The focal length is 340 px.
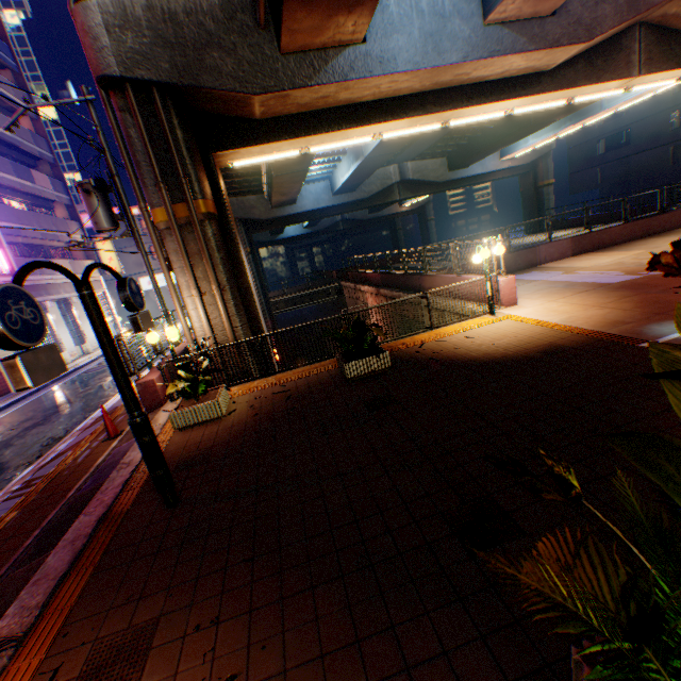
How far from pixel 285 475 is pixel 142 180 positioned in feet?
26.9

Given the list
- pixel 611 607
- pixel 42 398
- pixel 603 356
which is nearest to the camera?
pixel 611 607

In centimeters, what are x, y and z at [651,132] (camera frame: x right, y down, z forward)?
(3054, -2041, 3341)

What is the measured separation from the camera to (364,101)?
32.6 feet

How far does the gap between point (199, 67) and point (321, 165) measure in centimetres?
1764

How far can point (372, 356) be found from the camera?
7.71 metres

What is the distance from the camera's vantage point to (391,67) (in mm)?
8664

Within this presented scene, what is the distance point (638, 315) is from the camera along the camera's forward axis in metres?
7.65

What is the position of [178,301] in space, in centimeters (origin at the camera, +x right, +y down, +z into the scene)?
(-466, -111, 977)

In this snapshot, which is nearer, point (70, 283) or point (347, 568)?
point (347, 568)

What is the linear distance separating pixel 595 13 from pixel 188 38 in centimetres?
1087

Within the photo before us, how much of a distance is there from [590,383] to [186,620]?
20.0ft

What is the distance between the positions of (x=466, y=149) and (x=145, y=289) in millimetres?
36162

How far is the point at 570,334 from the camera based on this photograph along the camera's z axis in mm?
7480

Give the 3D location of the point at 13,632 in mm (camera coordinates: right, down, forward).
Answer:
(-3181, 2840, 3311)

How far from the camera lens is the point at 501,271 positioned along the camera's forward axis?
10.6 metres

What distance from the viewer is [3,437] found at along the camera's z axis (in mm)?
10930

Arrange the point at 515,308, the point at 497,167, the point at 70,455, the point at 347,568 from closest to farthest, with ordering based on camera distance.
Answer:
the point at 347,568 < the point at 70,455 < the point at 515,308 < the point at 497,167

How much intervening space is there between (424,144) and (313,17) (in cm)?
2375

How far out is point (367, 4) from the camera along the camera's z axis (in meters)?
7.22

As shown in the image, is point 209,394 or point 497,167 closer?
point 209,394

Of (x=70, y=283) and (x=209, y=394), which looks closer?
(x=209, y=394)

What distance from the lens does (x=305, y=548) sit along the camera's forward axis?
140 inches
